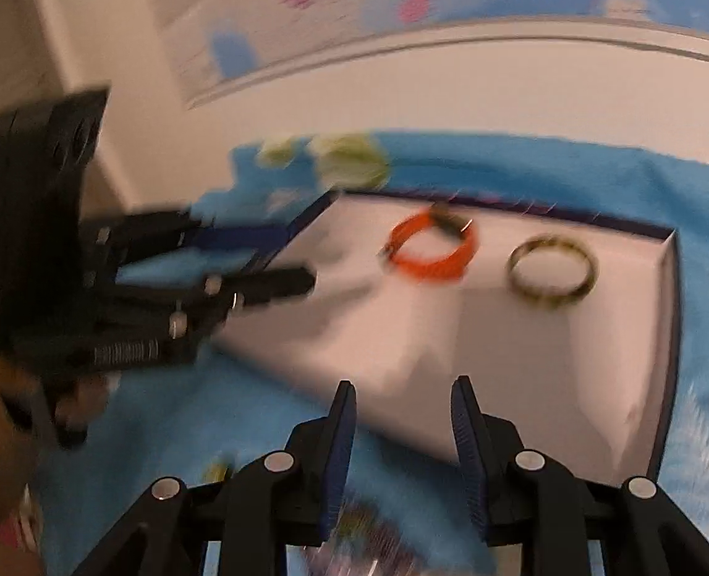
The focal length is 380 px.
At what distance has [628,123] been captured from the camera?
0.230 m

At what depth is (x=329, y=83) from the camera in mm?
403

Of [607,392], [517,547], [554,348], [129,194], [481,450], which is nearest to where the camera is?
[481,450]

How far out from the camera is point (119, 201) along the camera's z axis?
1185 millimetres

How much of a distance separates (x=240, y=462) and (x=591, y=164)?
1.113 feet

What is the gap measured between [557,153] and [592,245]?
0.102 metres

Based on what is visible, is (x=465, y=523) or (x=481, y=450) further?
(x=465, y=523)

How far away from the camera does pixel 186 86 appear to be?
22.90 inches

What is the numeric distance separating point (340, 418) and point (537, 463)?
5.0cm

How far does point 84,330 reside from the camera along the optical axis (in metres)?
0.115

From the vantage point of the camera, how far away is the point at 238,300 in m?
0.156

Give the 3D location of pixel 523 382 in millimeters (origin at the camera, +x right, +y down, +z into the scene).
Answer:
(87, 50, 179)

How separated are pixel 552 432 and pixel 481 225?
0.168 m

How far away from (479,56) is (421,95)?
0.078 meters

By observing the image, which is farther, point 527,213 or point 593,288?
point 527,213

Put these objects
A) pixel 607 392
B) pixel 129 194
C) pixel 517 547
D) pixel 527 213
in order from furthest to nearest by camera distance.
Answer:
pixel 129 194 → pixel 527 213 → pixel 607 392 → pixel 517 547

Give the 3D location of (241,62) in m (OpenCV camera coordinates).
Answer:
(-0.173, -0.323, 0.463)

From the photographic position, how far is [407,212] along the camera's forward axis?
12.44 inches

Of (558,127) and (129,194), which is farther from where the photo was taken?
(129,194)

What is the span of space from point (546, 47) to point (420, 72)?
128mm

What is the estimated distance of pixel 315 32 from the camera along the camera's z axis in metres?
0.361

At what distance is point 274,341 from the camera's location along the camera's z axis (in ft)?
0.866

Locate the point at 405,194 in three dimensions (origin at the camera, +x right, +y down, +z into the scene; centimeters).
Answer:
(4.2, -7.9, 31.2)
